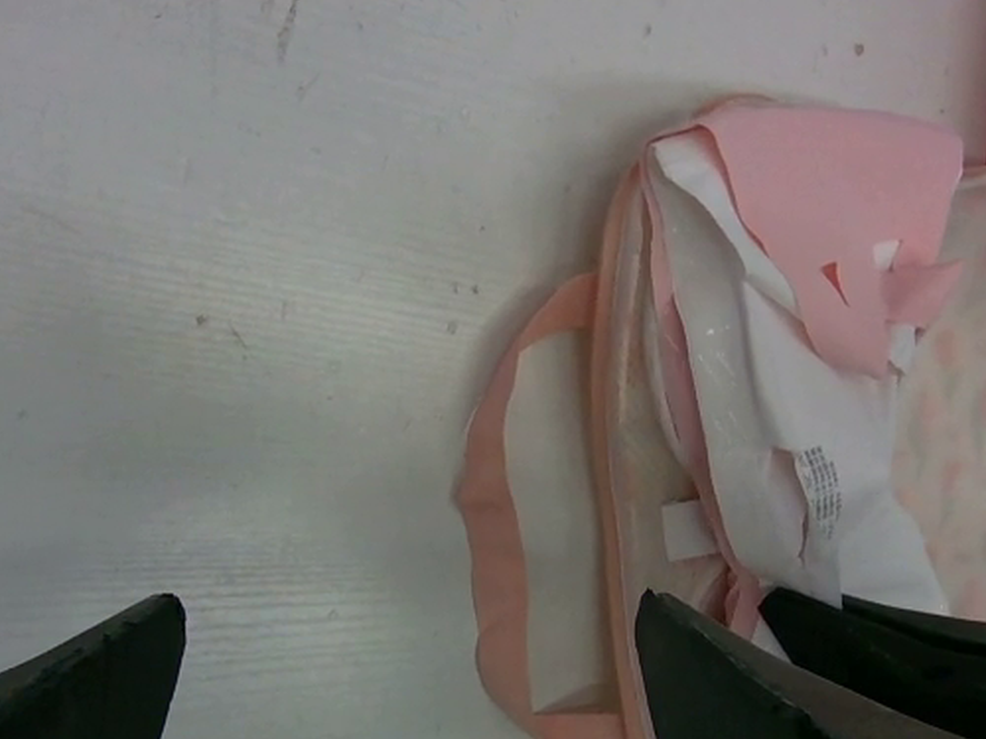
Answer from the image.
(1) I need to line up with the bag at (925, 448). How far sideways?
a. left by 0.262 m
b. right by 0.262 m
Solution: b
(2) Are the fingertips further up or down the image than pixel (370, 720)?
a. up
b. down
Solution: a
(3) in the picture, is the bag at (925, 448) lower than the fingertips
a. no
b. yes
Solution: a
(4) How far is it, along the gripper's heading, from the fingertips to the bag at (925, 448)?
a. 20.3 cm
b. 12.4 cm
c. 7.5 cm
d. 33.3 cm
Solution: a
